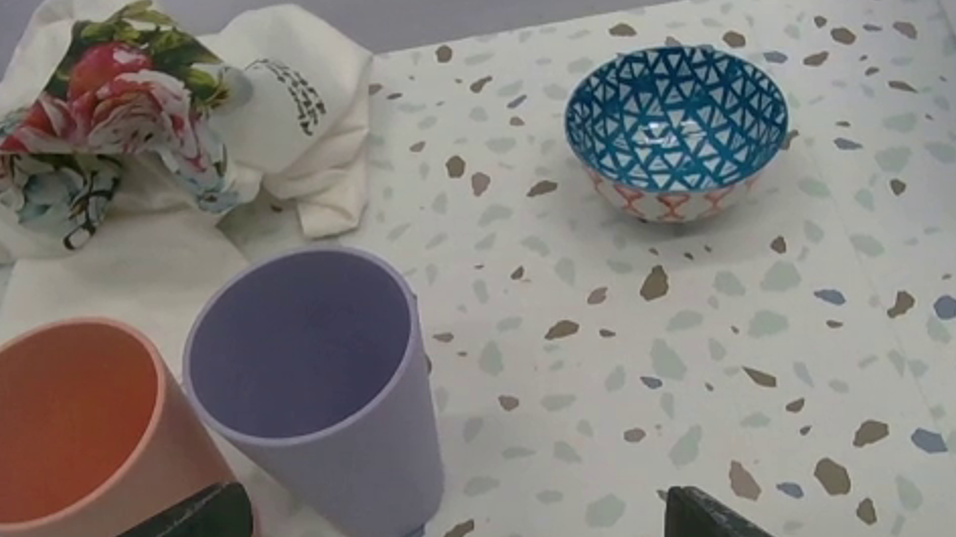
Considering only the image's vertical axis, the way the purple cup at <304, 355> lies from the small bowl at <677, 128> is down.
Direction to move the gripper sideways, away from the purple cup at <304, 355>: right.
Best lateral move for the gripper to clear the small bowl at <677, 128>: left.
